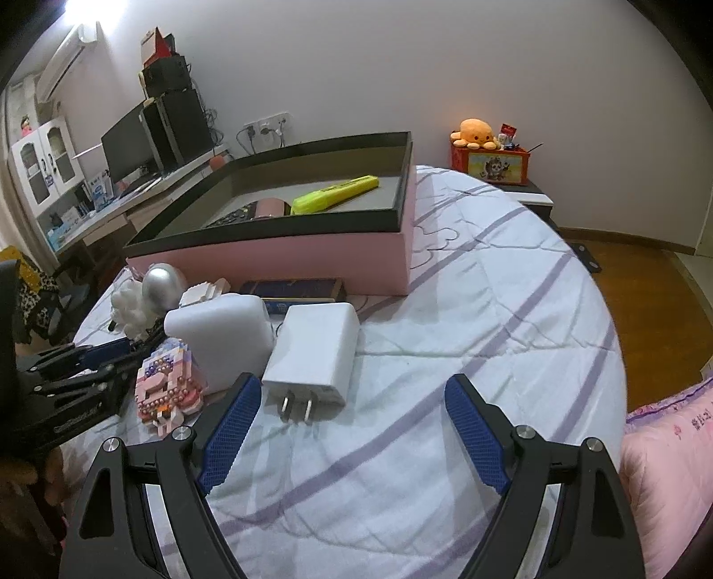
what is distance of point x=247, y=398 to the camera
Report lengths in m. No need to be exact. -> 0.10 m or so.
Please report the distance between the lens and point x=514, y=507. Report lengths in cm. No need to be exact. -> Point x=514, y=507 sits about 4 cm away.
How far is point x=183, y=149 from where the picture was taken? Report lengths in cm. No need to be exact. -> It's 89 cm away.
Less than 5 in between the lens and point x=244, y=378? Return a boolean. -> True
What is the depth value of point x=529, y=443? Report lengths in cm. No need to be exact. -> Maybe 6 cm.
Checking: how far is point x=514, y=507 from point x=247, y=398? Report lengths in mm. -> The distance is about 98 mm.
